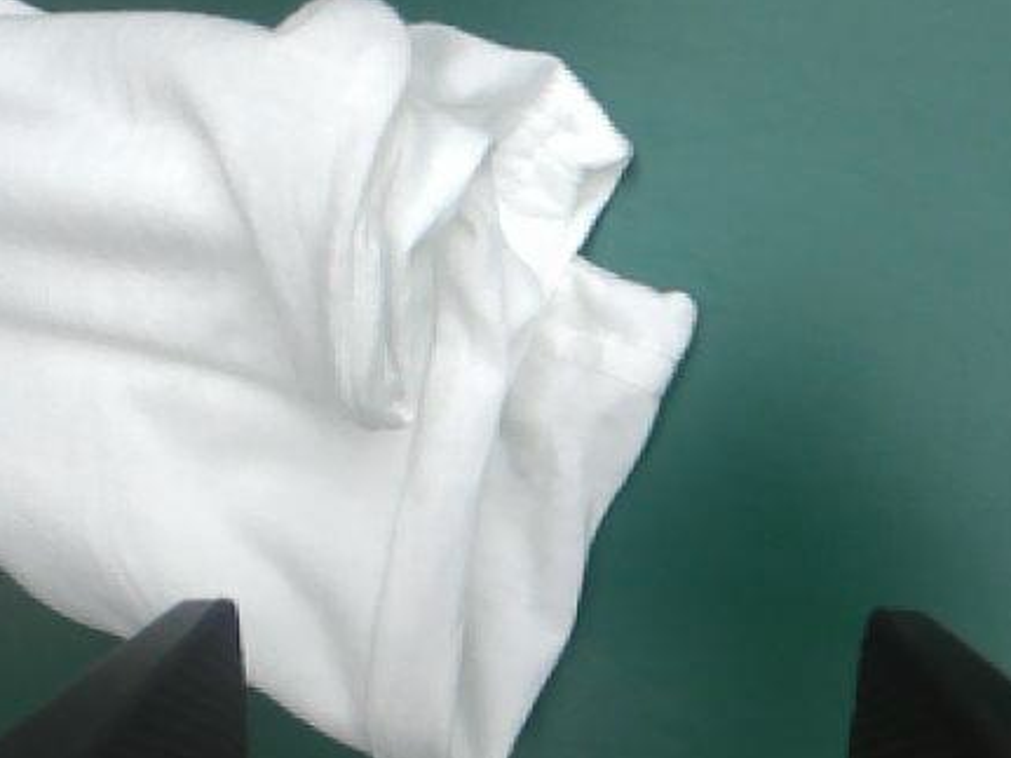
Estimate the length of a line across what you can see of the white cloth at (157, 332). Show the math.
True span ≈ 12.0 cm
Edge pixels: (49, 603), (282, 24)
Span in pixels = √((282 - 49)² + (603 - 24)²) = 624 px
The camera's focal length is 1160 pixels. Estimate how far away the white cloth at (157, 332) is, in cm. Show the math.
Distance from the camera = focal length · true span / span in pixels = 1160 · 12.0 / 624 = 22.3 cm
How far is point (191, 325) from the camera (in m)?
0.221
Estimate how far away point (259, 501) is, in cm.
21.8
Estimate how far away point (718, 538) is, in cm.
22.0
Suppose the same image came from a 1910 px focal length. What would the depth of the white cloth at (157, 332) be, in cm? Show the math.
Distance from the camera = focal length · true span / span in pixels = 1910 · 12.0 / 624 = 36.7 cm
